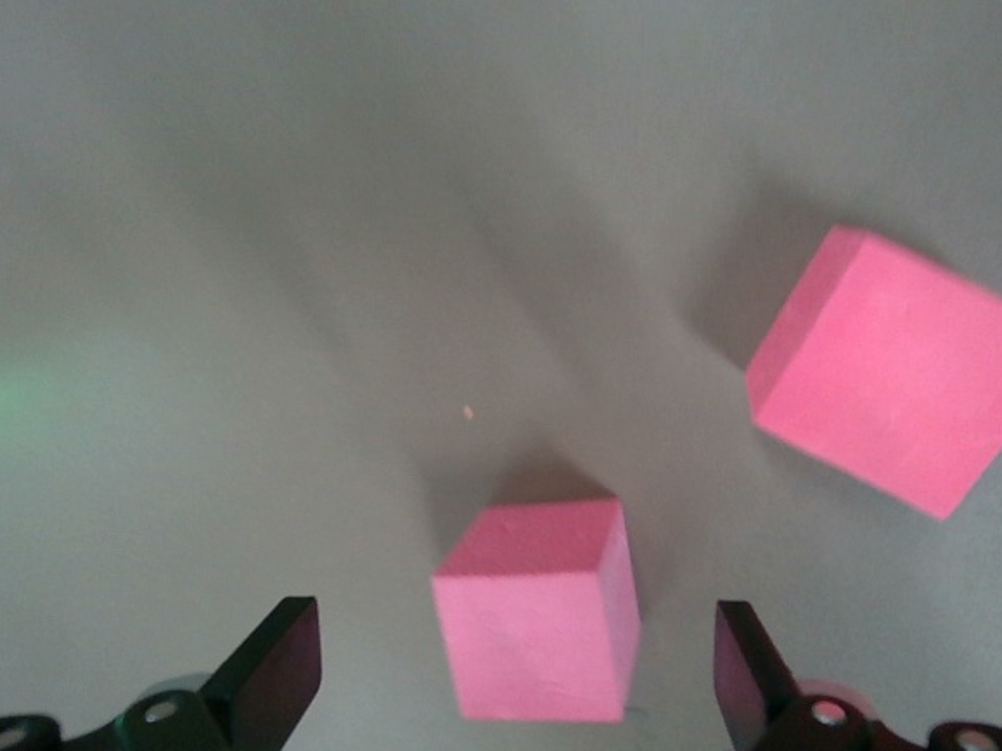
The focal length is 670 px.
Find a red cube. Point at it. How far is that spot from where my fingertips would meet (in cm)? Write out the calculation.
Where the fingertips would meet: at (517, 638), depth ≈ 16.4 cm
Red cube: at (533, 613), depth ≈ 22.6 cm
Ahead = object depth − fingertip depth = 22.6 − 16.4 = 6.2 cm
Right of the fingertips ≈ 0.2 cm
Down from the fingertips ≈ 1.5 cm
Straight-line distance = √(ahead² + right² + down²) = √(6.2² + 0.2² + 1.5²) = 6.4 cm
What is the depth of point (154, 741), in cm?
9.6
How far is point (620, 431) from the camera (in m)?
0.265
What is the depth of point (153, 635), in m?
0.347
